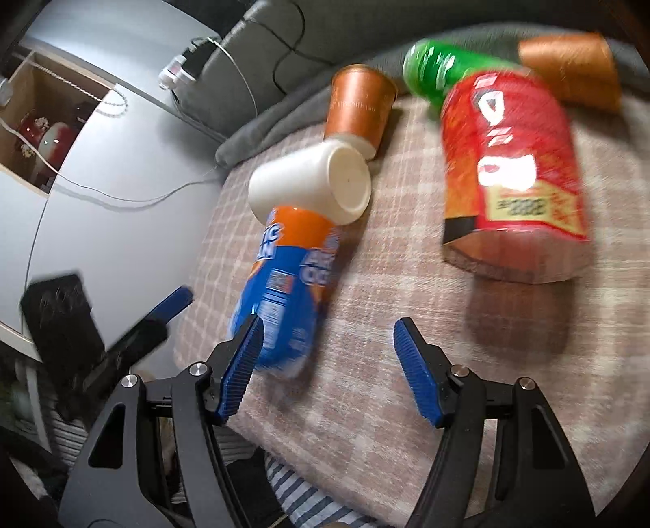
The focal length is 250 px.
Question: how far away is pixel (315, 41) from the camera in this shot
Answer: 233 mm

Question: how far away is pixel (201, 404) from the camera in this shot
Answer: 56 mm

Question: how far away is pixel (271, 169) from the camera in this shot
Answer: 206 mm

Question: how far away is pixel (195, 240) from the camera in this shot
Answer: 531 mm

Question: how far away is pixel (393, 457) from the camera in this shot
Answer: 119 mm

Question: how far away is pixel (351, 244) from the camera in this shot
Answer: 213 mm

